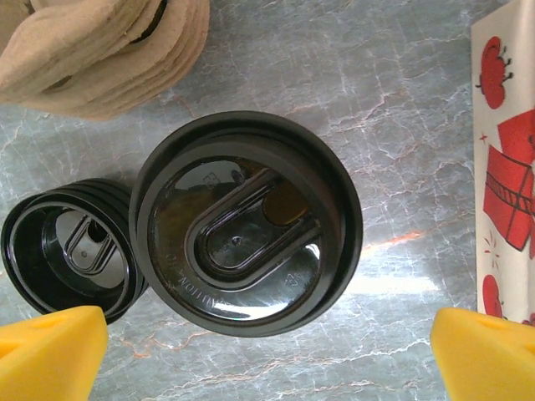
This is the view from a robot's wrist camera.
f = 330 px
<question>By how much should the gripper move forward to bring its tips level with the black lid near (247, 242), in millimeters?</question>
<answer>28 millimeters</answer>
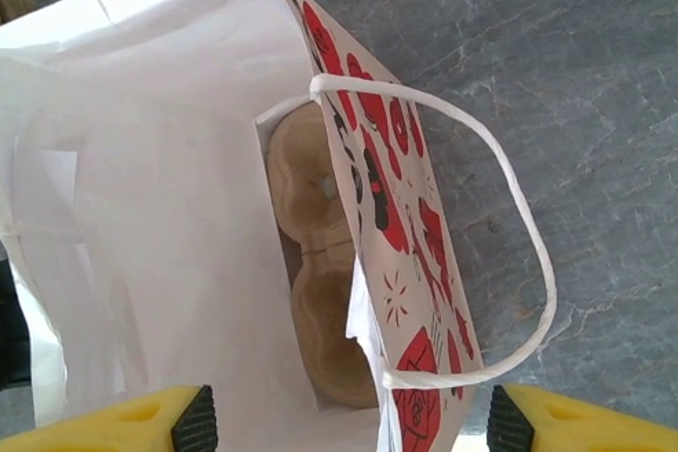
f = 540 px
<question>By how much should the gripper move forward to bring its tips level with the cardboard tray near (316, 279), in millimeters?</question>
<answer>248 millimeters</answer>
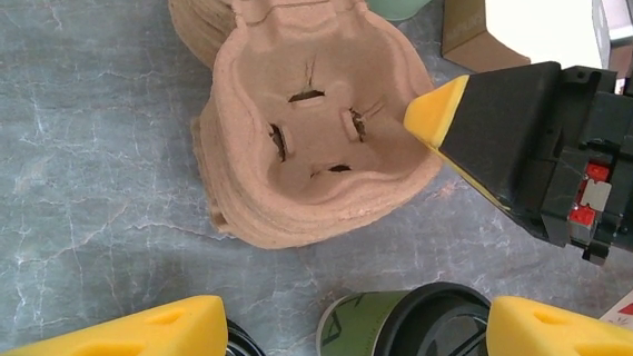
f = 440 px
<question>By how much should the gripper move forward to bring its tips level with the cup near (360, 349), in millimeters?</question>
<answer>96 millimeters</answer>
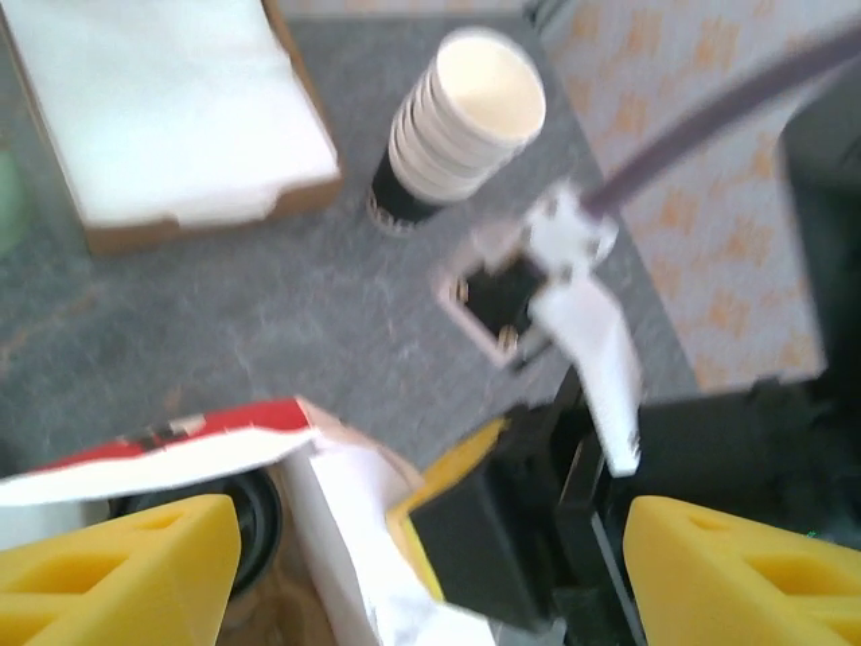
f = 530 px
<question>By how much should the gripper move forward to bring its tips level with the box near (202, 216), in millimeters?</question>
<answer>333 millimeters</answer>
